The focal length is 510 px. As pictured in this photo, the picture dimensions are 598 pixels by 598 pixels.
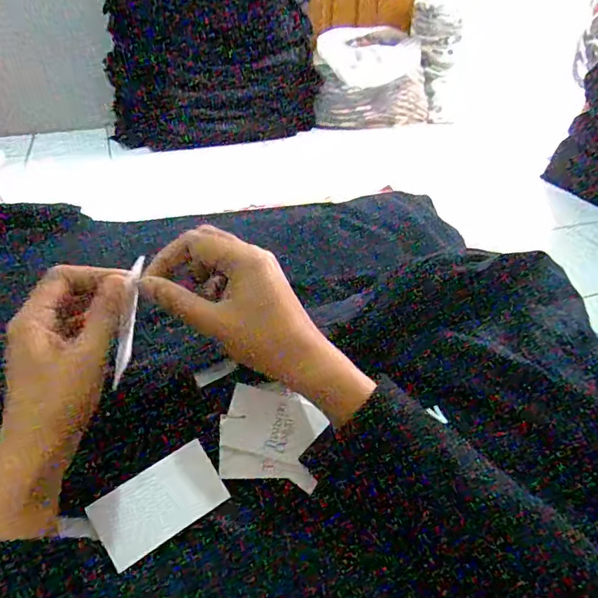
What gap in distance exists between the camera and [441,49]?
5.373 feet

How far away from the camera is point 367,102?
5.573ft

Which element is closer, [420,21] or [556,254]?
[556,254]

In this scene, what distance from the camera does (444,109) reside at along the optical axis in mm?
1703

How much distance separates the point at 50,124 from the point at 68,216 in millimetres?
1406

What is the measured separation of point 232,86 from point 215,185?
1.303ft

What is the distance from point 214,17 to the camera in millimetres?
1627

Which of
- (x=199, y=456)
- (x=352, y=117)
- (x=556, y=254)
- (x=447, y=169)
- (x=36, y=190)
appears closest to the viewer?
(x=199, y=456)

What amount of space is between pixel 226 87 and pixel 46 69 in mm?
567

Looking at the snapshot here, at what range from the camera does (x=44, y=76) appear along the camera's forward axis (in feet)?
5.379

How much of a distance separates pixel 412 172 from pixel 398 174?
4.1cm

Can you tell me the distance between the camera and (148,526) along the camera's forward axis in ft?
1.050

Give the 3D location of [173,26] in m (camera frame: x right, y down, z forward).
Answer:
(-0.396, -0.856, 1.616)

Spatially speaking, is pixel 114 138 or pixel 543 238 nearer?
pixel 543 238

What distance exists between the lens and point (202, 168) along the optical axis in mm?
1645

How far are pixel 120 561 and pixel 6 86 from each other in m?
1.771

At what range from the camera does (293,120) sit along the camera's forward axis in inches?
69.74

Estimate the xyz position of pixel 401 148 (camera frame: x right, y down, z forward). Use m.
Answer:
(0.336, -0.494, 1.679)

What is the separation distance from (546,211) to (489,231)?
148 millimetres

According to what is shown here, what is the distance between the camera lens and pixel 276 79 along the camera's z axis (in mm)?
1721

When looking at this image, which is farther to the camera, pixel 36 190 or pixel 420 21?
pixel 420 21

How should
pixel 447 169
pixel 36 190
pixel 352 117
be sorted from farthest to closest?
pixel 352 117
pixel 447 169
pixel 36 190

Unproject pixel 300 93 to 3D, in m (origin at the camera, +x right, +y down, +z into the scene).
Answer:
(0.006, -0.691, 1.725)
